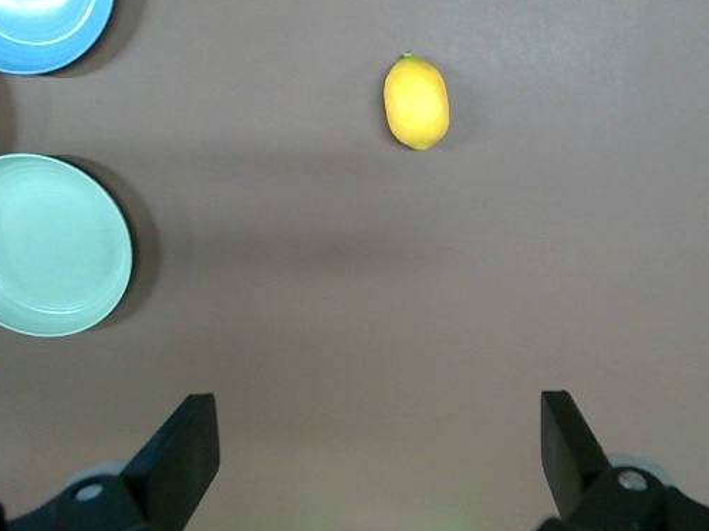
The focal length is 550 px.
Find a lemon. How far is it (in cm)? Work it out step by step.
Pixel: (418, 112)
Edges: (408, 52), (424, 149)
Size in pixels = √((424 − 408)² + (149 − 52)²) = 98 px
True size ≈ 9.1 cm
Depth = focal length × true size / size in pixels = 550 × 9.1 / 98 = 51.1 cm
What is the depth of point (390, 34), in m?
0.540
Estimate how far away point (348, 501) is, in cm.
64.2
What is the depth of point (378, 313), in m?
0.596
